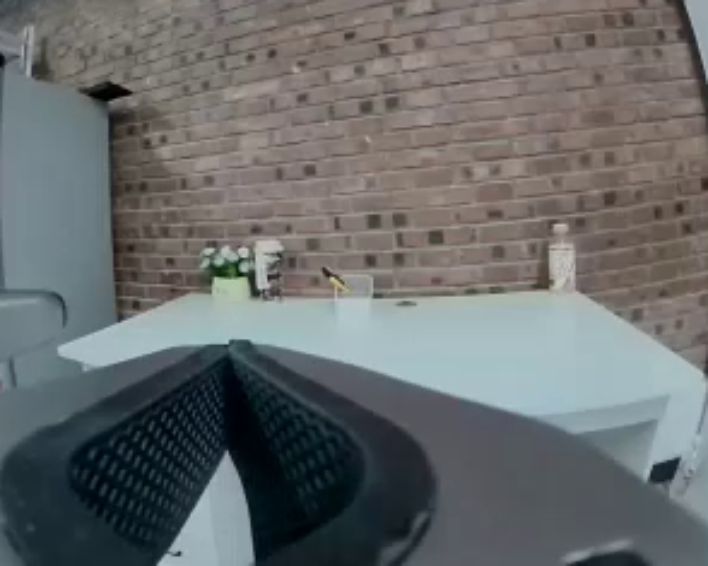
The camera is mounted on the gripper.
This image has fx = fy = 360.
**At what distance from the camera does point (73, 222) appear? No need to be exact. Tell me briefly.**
Somewhere near 94 cm.

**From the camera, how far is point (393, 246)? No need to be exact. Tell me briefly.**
Close to 111 cm.

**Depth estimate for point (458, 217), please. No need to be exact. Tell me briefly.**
Depth: 107 cm.

